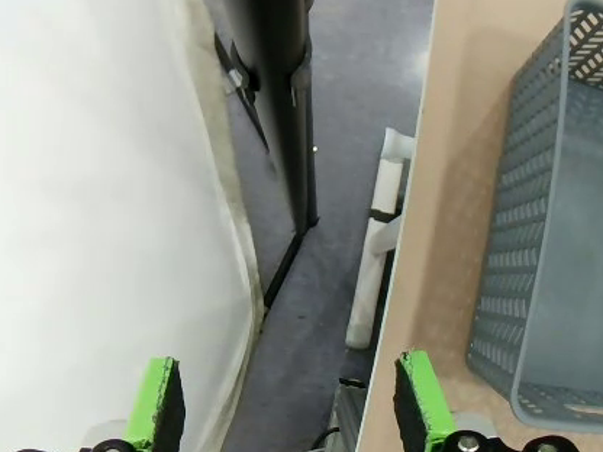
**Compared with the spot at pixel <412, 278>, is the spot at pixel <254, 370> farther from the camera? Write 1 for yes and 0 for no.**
1

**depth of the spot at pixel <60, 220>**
443 mm

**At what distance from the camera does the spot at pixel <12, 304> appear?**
342 mm

